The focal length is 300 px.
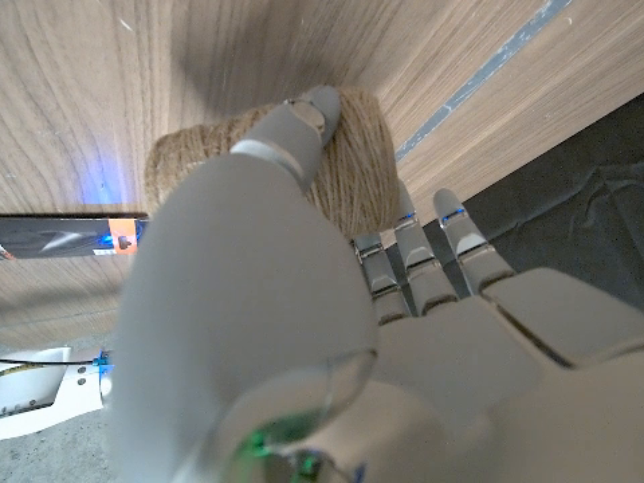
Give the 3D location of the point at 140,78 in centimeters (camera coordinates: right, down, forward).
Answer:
(-10.5, -8.7, 18.9)

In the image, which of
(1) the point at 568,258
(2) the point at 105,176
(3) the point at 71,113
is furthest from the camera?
(1) the point at 568,258

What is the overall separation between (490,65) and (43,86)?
0.985 feet

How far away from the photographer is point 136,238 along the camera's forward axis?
13.47 inches

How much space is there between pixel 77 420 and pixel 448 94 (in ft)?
3.049

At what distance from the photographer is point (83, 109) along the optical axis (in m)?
0.200

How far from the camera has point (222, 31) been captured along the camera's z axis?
0.565ft

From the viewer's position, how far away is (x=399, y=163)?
35.1 centimetres

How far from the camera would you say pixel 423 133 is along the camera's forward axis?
306mm

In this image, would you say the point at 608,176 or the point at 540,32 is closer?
the point at 540,32

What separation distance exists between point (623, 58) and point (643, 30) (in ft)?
0.100

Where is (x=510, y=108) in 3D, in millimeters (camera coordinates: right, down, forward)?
(199, -129, 298)

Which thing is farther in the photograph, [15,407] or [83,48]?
[15,407]

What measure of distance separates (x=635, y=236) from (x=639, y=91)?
0.531 ft

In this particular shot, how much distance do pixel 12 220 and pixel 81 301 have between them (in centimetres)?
30.1

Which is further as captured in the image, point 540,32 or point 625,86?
point 625,86

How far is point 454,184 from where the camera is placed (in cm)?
45.7

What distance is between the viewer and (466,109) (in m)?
0.283

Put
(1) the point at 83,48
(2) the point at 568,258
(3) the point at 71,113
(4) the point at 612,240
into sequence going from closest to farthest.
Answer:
(1) the point at 83,48, (3) the point at 71,113, (4) the point at 612,240, (2) the point at 568,258

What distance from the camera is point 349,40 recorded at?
0.192 meters

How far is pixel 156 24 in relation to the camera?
163 mm

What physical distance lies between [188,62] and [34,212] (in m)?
0.210

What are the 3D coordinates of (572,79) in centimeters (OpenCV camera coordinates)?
(25.1, -14.9, 27.7)
